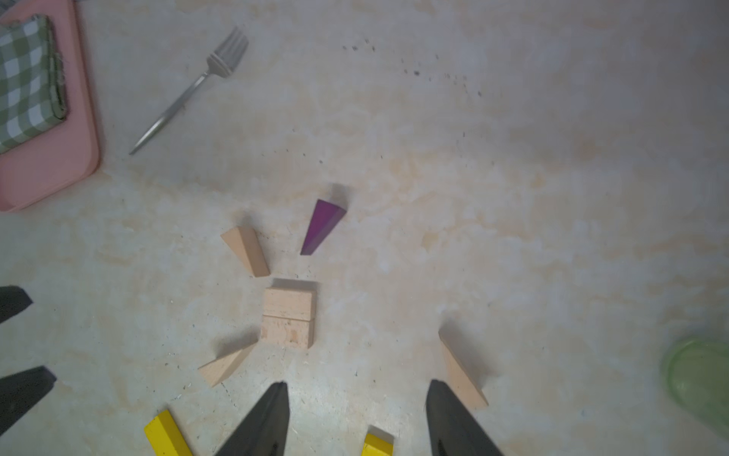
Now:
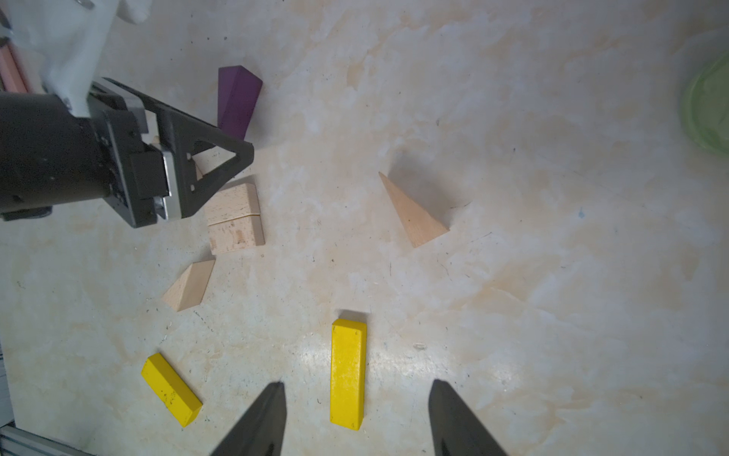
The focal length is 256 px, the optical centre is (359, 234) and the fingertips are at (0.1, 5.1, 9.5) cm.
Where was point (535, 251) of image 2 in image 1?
[545, 430]
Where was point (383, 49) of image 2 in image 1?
[457, 232]
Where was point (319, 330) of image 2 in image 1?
[346, 438]
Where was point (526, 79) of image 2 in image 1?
[562, 300]
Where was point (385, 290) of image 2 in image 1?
[416, 422]
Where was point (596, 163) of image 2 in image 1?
[598, 379]
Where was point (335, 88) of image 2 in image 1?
[410, 243]
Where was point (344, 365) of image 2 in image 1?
out of view
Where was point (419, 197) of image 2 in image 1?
[461, 357]
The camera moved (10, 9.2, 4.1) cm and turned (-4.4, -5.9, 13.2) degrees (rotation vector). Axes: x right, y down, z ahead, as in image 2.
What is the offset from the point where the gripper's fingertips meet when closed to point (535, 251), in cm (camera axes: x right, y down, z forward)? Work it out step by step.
Same point in image 1: (545, 430)
Lens distortion: small, but non-square pixels can throw off triangulation
Depth by eye ≈ 18.3 cm
Right of the camera = (x − centre x) × depth / focal length = (535 − 359) × 18.3 / 256 = 12.6 cm
Down from the camera = (y − centre y) × depth / focal length = (251 − 234) × 18.3 / 256 = 1.2 cm
Offset = (right, down, depth) − fingertips = (12.6, 1.2, 18.3) − (0.1, 5.1, 9.5) = (12.5, -3.9, 8.8) cm
Would closing now pinch that exact spot? no
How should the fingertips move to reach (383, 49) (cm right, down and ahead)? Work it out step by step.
Same point in image 1: (457, 232)
Lens distortion: small, but non-square pixels can throw off triangulation
Depth by eye ≈ 20.6 cm
Right of the camera ≈ 1.9 cm
Down from the camera ≈ -13.9 cm
Offset = (right, down, depth) − fingertips = (1.9, -13.9, 20.6) − (0.1, 5.1, 9.5) = (1.8, -19.0, 11.1) cm
Would closing now pinch that exact spot? no
